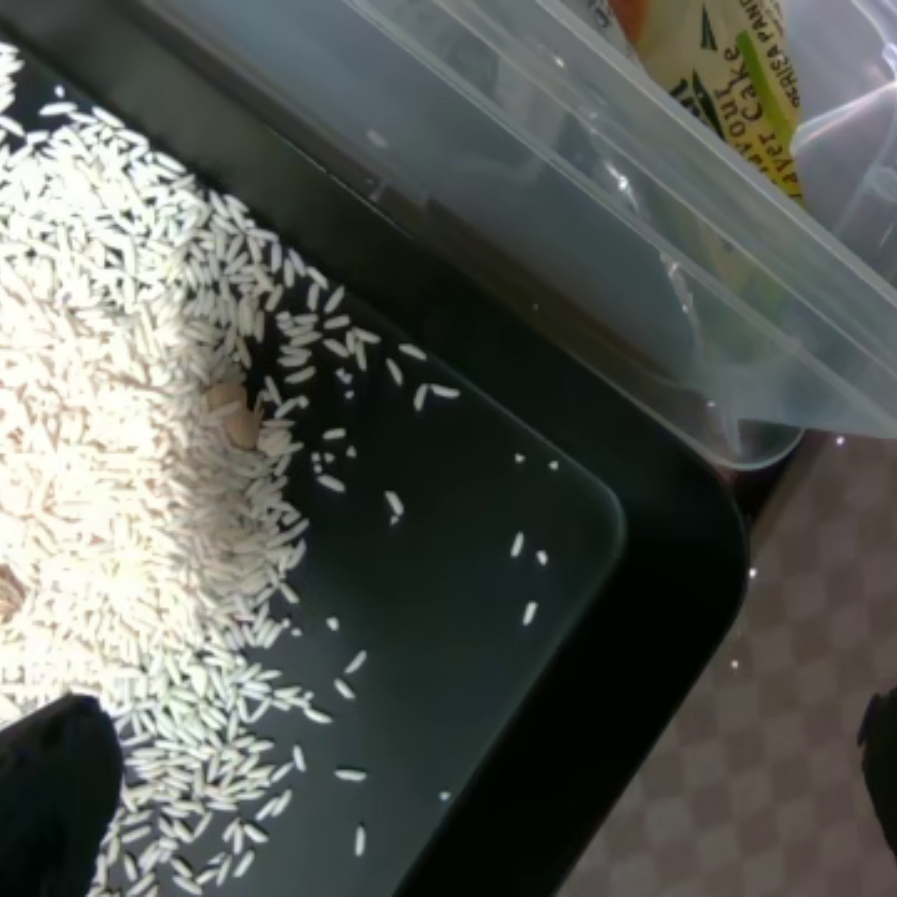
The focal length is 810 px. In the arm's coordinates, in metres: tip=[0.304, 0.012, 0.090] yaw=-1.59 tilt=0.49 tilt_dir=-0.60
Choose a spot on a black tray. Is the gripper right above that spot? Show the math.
Black tray: pixel (509, 713)
Where the gripper would land: (362, 572)
Gap right in the picture ≈ 0.037 m
Gap up in the picture ≈ -0.037 m
Picture right, in the arm's axes = (cos(yaw), sin(yaw)) = (cos(-1.59), sin(-1.59)) = (-0.019, -1.000)
Picture up, in the arm's axes = (-sin(yaw), cos(yaw)) = (1.000, -0.019)
Move = gap right · picture right + gap up · picture up = 0.037 · (-0.019, -1.000) + (-0.037) · (1.000, -0.019) = (-0.038, -0.036) m
Target = tip + move = (0.304, 0.012) + (-0.038, -0.036) = (0.266, -0.024) m
Length of the move = √((-0.038)² + (-0.036)²) = 0.052 m
Lined up (within 0.02 m)? 0.052 ≥ 0.02, so no
